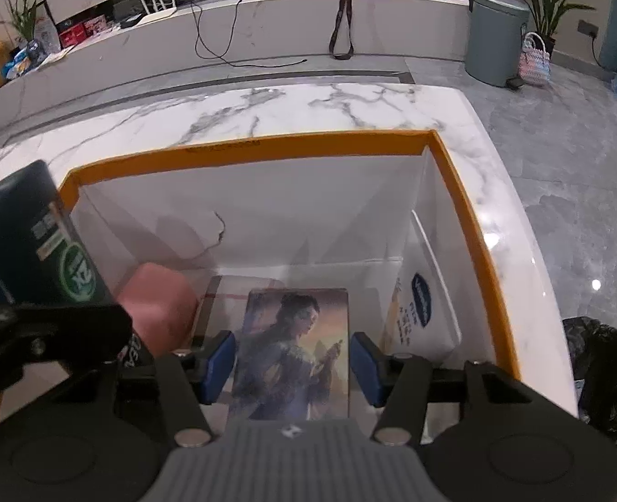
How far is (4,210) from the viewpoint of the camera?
0.07m

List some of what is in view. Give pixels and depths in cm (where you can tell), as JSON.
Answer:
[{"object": "box", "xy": [254, 151], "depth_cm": 16.6}, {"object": "black bin bag", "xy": [605, 375]}, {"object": "pink block", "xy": [160, 304], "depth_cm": 18.9}, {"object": "picture card", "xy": [295, 352]}, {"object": "white Vaseline packet", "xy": [418, 311], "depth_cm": 12.1}, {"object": "grey pedal bin", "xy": [498, 37], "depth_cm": 101.7}]

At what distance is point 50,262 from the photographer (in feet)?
0.27

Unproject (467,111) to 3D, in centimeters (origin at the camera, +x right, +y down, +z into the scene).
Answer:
(19.9, -17.3, 36.8)

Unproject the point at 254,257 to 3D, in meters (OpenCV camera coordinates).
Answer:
(-0.038, 0.005, 0.239)

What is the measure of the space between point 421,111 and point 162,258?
1.059ft

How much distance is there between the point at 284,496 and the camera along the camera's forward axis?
0.04 meters

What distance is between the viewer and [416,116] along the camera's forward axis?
36.0cm

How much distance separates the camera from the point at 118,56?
4.370 ft

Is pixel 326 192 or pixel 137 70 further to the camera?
pixel 137 70

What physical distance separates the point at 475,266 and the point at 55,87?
7.308ft

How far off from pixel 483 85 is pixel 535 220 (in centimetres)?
75.5

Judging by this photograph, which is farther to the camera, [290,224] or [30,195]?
[290,224]

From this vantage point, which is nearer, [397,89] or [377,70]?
[397,89]

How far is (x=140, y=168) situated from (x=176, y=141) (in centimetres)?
22.1

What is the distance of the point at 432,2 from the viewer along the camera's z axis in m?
1.11

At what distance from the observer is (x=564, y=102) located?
1.13 meters

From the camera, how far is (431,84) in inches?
46.69
